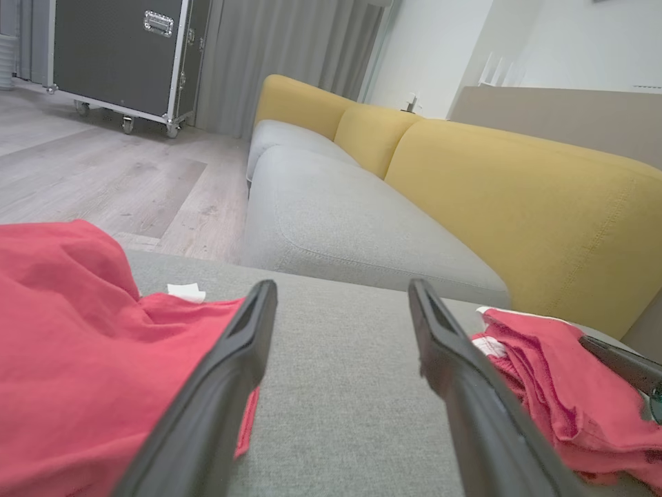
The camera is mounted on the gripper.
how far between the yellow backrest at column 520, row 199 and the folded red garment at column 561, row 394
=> ~0.723 m
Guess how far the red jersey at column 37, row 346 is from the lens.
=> ~0.150 m
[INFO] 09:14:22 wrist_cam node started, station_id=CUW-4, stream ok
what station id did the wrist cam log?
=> CUW-4
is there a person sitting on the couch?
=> No, nobody is on the couch.
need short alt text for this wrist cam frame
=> Gripper facing red cloths by a couch
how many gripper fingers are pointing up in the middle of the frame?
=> Two gripper fingers
